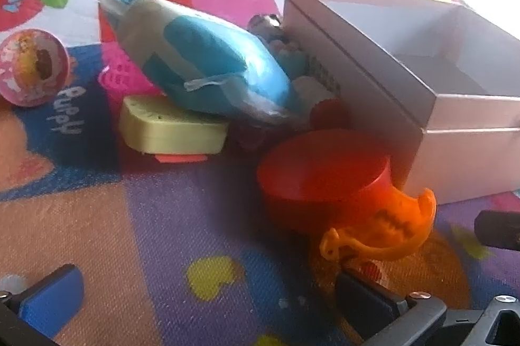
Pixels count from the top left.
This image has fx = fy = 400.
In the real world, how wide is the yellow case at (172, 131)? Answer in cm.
2.8 cm
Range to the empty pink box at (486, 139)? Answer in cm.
16.1 cm
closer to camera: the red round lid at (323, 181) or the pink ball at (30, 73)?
the red round lid
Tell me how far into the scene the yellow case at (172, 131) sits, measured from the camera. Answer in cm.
19.1 cm
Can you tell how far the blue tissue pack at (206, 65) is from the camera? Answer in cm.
17.9 cm
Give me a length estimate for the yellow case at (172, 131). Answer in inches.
2.2 in
